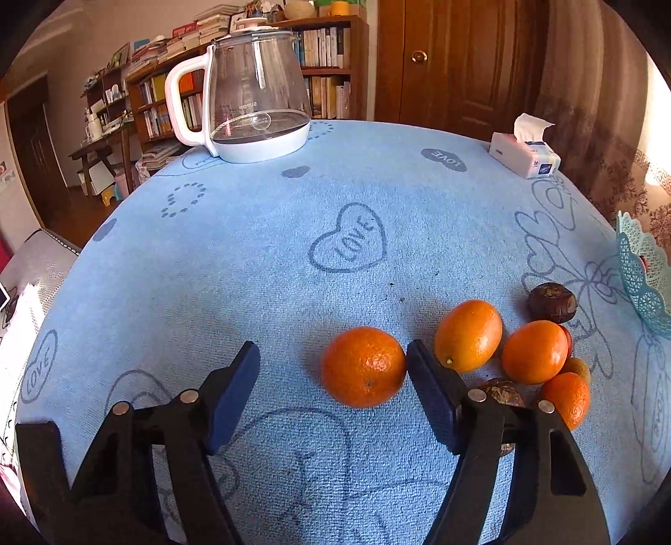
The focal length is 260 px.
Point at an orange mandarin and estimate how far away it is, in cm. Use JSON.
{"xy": [362, 366], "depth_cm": 10.2}
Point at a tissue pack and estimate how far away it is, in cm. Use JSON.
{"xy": [524, 153], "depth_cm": 28.7}
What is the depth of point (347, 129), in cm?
37.9
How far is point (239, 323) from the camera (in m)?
0.15
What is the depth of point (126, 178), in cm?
138.5
